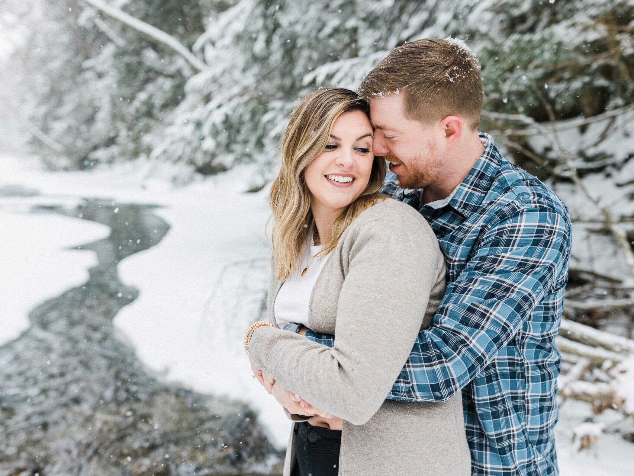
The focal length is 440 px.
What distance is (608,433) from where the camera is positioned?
9.97 ft

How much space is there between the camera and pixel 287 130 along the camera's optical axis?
125 cm

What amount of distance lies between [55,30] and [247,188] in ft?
17.0

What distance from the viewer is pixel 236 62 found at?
4.66m

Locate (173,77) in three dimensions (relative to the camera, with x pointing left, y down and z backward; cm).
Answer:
(215, -240, -662)

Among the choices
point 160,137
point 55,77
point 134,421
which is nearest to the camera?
point 134,421

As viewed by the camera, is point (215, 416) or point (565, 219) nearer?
point (565, 219)

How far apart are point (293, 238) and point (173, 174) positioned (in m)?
5.99

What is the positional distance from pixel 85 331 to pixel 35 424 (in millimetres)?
1322

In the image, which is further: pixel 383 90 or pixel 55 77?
pixel 55 77

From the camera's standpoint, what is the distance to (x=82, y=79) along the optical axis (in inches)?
306

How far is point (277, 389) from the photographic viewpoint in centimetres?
110

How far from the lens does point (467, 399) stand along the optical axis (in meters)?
1.13

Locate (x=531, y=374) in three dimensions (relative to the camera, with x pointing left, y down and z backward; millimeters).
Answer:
(-533, 340, -1112)

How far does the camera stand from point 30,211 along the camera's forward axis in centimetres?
705

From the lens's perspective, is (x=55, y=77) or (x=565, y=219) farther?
(x=55, y=77)

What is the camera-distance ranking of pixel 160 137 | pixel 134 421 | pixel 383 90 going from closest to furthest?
pixel 383 90 → pixel 134 421 → pixel 160 137

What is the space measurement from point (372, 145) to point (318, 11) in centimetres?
377

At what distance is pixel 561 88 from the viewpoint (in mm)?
4039

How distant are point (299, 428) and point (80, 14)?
8.22m

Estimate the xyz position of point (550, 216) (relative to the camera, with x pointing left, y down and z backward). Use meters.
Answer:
(-0.54, -0.05, -1.04)

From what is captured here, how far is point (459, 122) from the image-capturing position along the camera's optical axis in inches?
49.5

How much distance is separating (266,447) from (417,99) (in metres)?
3.35
